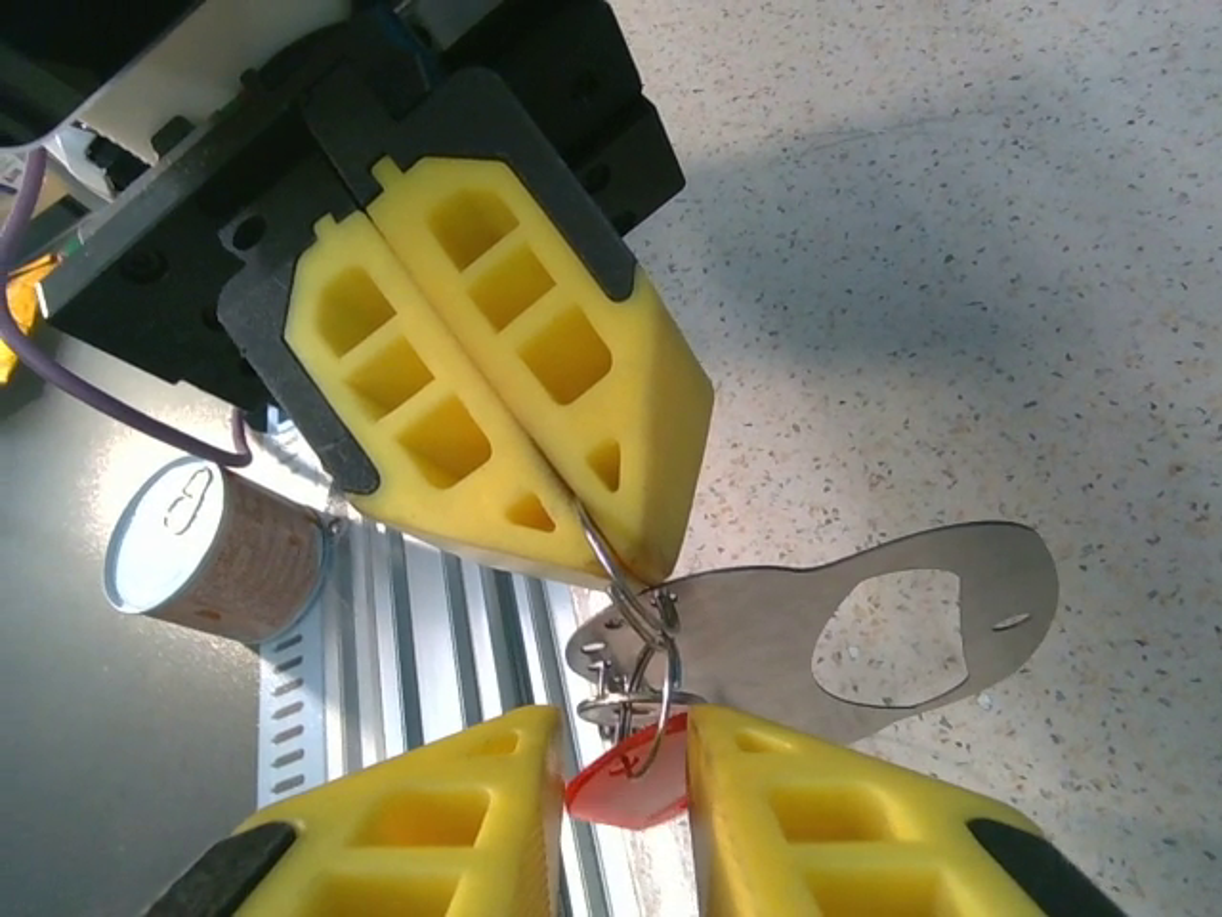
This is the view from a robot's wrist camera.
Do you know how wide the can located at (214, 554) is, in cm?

about 9.6 cm

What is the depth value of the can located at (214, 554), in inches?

about 12.3 in

